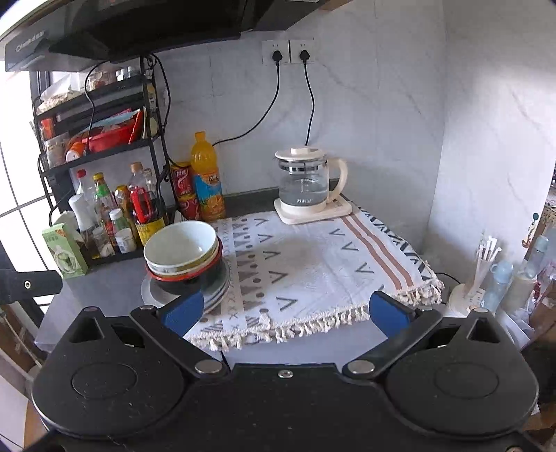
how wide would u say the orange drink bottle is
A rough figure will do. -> 8 centimeters
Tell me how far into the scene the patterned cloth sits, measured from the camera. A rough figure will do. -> 57 centimeters
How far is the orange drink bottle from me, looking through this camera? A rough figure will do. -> 71 centimeters
